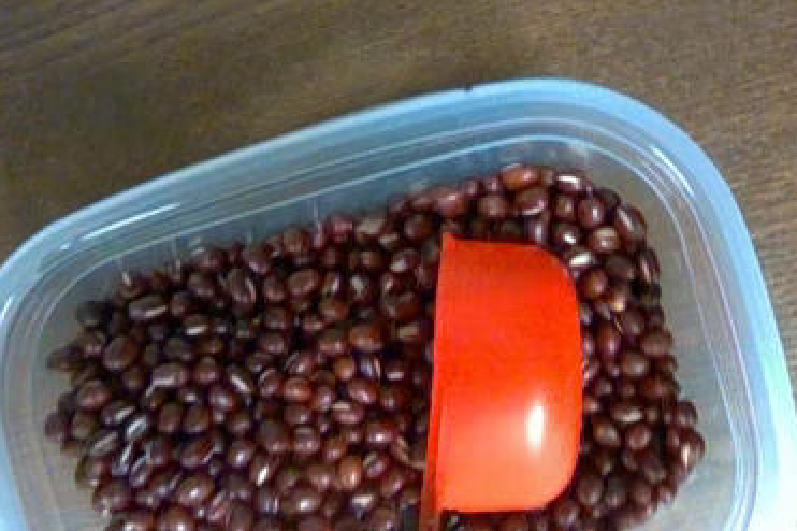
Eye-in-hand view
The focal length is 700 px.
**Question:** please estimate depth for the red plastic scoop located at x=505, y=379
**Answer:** It's about 12.9 cm away.

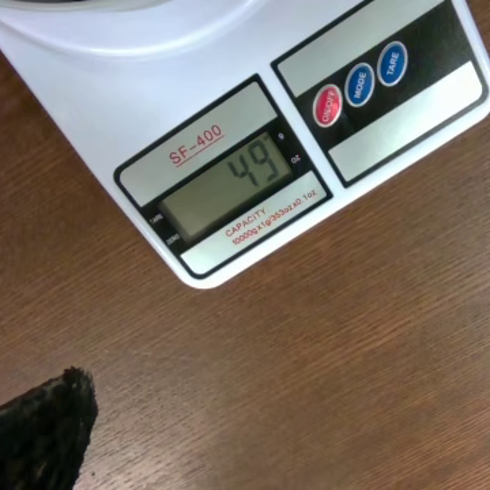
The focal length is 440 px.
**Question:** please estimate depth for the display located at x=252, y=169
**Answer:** It's about 17.5 cm away.

